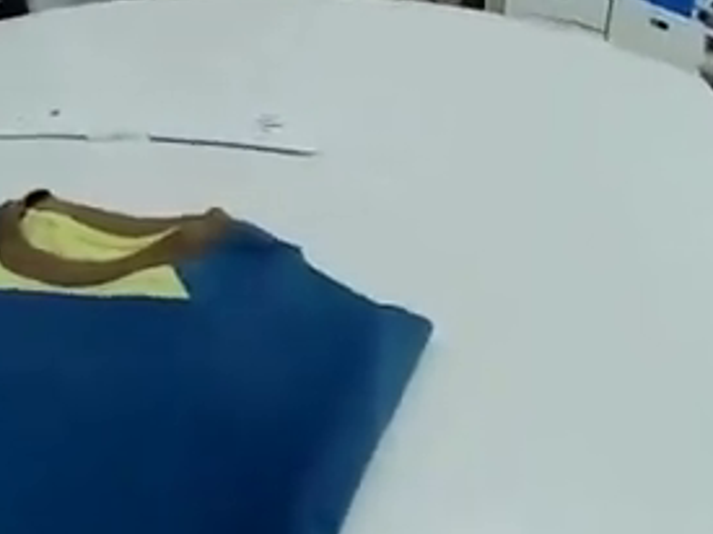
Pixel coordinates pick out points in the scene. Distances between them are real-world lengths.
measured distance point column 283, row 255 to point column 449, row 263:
81 millimeters
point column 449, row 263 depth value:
271 millimeters
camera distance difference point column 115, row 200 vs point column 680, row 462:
120 millimeters
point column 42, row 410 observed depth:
174 millimeters
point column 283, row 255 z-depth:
259 millimeters
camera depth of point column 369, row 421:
181 millimeters
